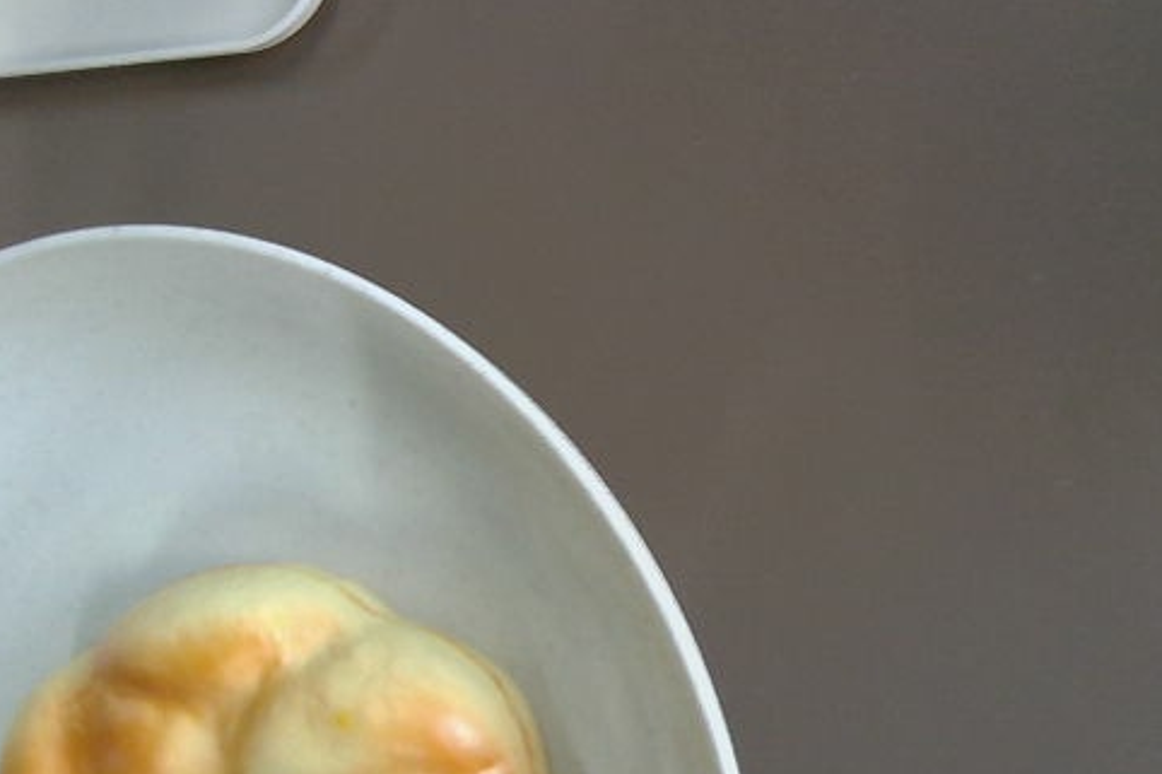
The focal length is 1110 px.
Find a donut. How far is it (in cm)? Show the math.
Location: (271, 681)
Edge pixels: (10, 731), (536, 731)
Apparent span = 536 − 10 = 526 px
True span ≈ 8.8 cm
Depth = focal length × true span ÷ apparent span = 1110 × 8.8 ÷ 526 = 18.6 cm
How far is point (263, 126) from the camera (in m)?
0.36
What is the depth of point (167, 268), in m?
0.18
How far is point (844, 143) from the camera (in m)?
0.31
